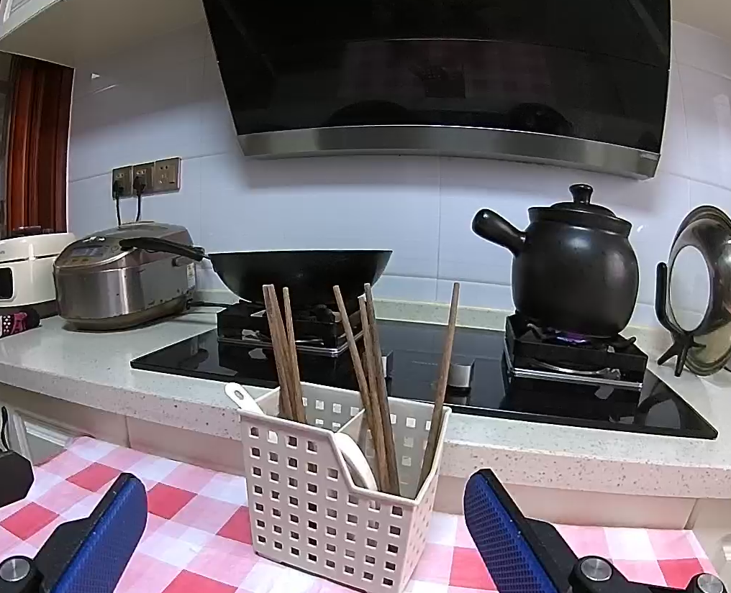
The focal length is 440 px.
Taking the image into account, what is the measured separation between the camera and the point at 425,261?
0.986 m

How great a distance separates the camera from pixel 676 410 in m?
0.467

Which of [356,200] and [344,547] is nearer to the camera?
[344,547]

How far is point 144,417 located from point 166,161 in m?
0.857

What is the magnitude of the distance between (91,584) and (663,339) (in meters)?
1.067

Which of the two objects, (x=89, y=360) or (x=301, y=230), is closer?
(x=89, y=360)

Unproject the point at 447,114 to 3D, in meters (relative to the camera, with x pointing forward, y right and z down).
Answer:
(0.815, 0.167, -0.359)

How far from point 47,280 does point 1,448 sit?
0.470 m

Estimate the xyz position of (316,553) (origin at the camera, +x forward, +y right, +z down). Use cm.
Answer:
(31.3, -3.5, 20.6)

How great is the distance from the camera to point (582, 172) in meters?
0.879

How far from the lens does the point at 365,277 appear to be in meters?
0.687

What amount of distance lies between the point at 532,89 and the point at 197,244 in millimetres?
882

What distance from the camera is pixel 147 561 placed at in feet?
1.011

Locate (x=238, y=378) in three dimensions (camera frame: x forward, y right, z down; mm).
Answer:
(535, -159, 102)

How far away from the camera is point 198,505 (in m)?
0.410

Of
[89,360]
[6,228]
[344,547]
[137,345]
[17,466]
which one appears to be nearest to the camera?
[17,466]

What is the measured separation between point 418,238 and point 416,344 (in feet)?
1.039

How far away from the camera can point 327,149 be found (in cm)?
91.6

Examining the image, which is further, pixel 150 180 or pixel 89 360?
pixel 150 180

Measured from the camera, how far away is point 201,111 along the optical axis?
106.3 cm

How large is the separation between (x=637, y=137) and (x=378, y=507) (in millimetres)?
843

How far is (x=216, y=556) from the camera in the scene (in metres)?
0.331

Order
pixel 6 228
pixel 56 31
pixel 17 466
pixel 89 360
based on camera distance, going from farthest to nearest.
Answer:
pixel 6 228 → pixel 56 31 → pixel 89 360 → pixel 17 466
